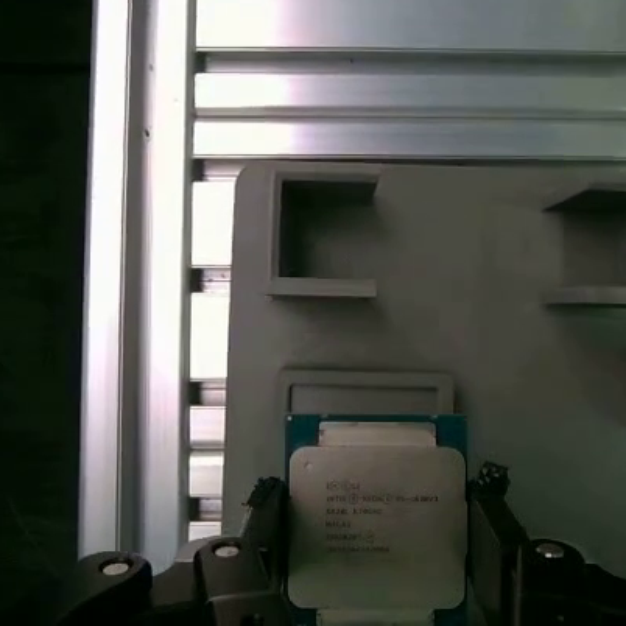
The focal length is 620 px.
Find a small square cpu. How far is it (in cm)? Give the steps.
Pixel: (376, 481)
Endpoints: (290, 520), (466, 520)
Size in the image = 466 - 290 = 176 px
Physical size ≈ 4.3 cm
Distance from the camera = focal length × physical size / size in the image = 620 × 4.3 / 176 = 15.1 cm
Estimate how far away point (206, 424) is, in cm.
21.7
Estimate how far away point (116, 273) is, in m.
0.219
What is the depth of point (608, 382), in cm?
21.3
